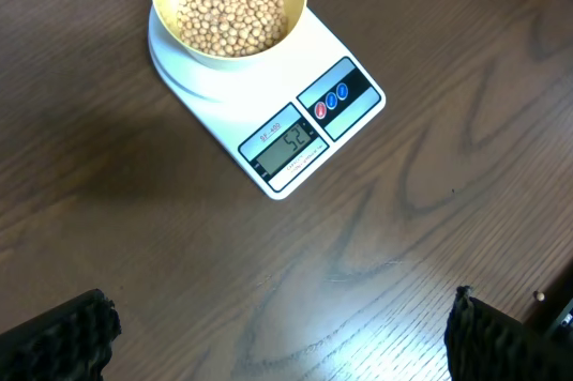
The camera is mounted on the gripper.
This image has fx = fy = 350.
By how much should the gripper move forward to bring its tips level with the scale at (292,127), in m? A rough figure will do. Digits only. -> 0.24
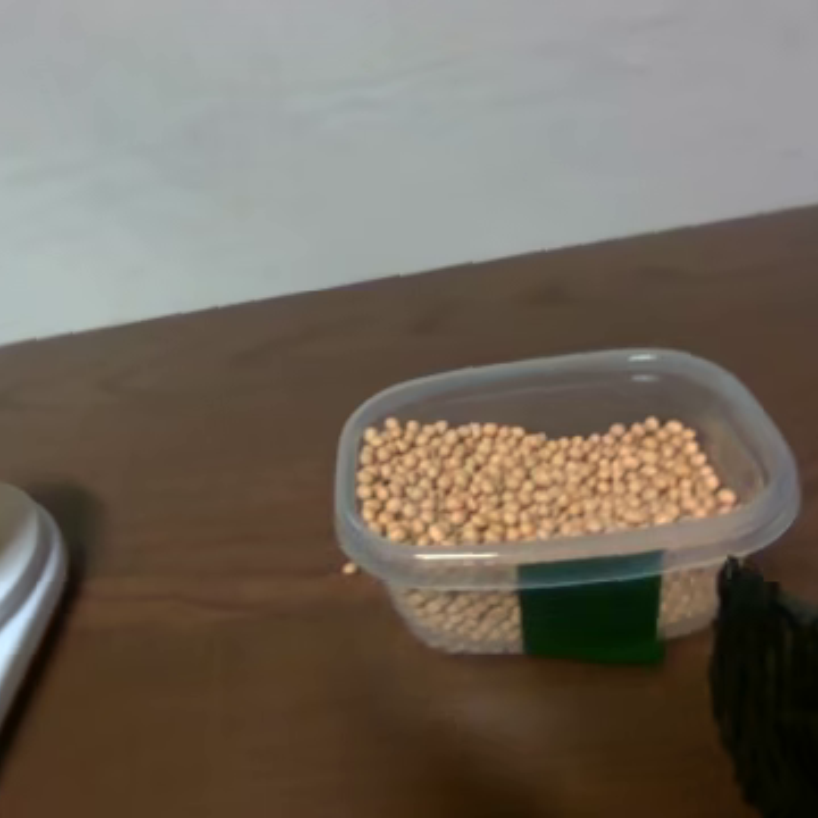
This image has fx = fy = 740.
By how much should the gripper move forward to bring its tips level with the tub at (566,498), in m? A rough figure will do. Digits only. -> 0.18
